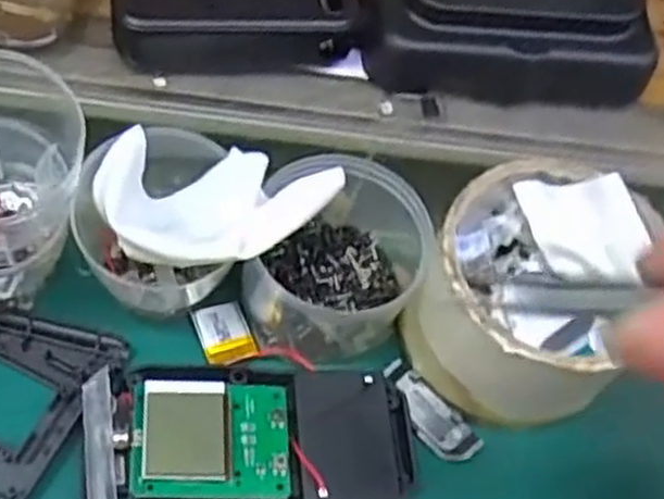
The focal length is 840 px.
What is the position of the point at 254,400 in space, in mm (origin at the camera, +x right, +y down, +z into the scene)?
(-28, 55, 303)

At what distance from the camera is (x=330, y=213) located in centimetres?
35.7

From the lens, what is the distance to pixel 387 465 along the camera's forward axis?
0.30m

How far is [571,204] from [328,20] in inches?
4.23

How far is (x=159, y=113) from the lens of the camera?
311 millimetres

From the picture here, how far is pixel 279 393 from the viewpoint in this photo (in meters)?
0.31

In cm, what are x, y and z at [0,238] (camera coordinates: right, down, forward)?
(-11.8, -0.4, 29.0)

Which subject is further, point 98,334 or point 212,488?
point 98,334

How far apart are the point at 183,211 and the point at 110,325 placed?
0.05 meters

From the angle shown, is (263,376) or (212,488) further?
(263,376)

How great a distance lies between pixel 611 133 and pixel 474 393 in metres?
0.11

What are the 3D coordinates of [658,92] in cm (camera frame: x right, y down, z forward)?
(12.3, -5.8, 36.4)

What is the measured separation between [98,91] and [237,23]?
0.180ft

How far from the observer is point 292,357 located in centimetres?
32.5

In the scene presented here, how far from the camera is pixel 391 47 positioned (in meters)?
0.32

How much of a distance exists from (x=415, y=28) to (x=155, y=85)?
0.312ft

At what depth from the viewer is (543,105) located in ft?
1.12

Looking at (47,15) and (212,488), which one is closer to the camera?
(212,488)

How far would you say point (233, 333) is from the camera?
323 millimetres

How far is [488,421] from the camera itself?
316 mm

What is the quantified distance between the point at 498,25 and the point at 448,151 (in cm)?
4.6
